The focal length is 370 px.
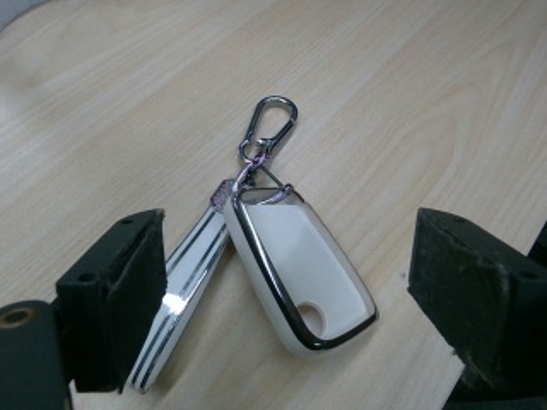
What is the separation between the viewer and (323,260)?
143 mm

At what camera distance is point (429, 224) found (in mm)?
90

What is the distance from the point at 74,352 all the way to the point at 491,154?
0.651 ft

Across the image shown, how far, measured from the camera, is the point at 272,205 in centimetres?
15.1

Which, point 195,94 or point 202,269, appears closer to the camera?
point 202,269

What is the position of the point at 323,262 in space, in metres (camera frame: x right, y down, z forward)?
(0.019, 0.022, 0.142)

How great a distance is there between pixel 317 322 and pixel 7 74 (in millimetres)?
206

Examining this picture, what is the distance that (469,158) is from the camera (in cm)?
18.8

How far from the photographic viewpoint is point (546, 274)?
0.067 meters

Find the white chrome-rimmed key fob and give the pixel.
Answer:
(299, 274)

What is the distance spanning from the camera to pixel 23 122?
182mm

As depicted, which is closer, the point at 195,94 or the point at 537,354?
the point at 537,354

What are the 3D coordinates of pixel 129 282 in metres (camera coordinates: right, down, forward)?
(-0.030, 0.016, 0.075)

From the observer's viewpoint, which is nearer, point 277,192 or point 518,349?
point 518,349

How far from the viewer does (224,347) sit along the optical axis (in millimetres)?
142

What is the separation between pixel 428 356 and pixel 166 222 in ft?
0.393

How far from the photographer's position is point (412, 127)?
0.640 ft

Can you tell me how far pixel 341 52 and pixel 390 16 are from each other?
48 millimetres
